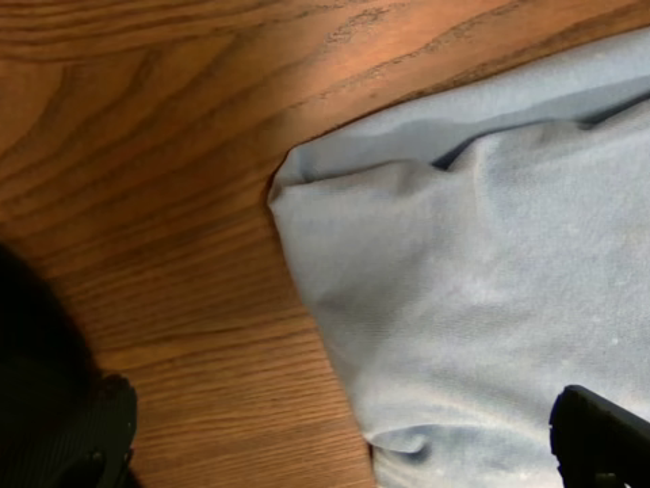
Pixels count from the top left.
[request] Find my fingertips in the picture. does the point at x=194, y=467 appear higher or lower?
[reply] lower
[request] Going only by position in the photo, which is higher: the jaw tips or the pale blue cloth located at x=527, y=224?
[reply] the pale blue cloth located at x=527, y=224
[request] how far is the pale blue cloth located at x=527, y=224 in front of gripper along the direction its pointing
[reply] 0.094 m
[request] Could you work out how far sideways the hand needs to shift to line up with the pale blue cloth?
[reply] 0.074 m to the right
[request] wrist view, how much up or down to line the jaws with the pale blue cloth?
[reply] 0.001 m up
